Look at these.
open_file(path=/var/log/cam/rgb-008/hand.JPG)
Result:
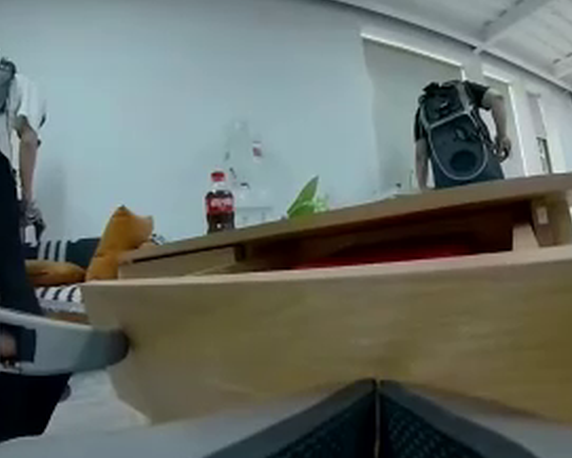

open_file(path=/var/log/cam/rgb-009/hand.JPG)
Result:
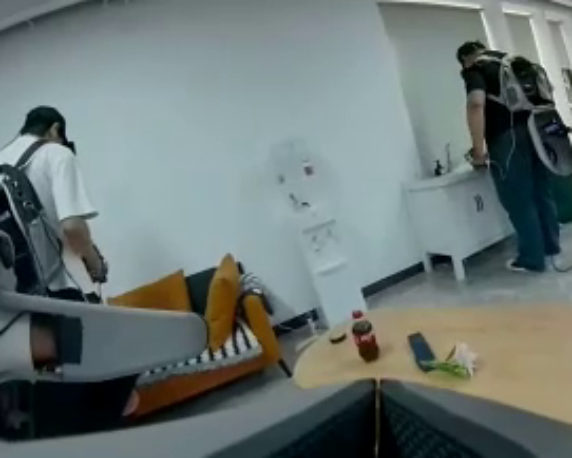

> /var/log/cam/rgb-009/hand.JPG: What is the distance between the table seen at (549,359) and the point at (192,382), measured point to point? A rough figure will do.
171 centimetres
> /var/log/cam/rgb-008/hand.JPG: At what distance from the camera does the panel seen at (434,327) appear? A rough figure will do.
8 centimetres
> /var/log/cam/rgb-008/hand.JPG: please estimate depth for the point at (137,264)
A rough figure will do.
60 centimetres
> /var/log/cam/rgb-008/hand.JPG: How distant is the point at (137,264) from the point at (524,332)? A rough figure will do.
63 centimetres
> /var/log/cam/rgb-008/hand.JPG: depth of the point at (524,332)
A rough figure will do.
6 centimetres
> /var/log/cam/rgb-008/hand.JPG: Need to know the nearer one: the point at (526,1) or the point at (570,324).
The point at (570,324)
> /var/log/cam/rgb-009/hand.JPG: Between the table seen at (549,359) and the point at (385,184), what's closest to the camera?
The table seen at (549,359)
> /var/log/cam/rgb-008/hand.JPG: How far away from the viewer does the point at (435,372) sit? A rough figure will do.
8 centimetres
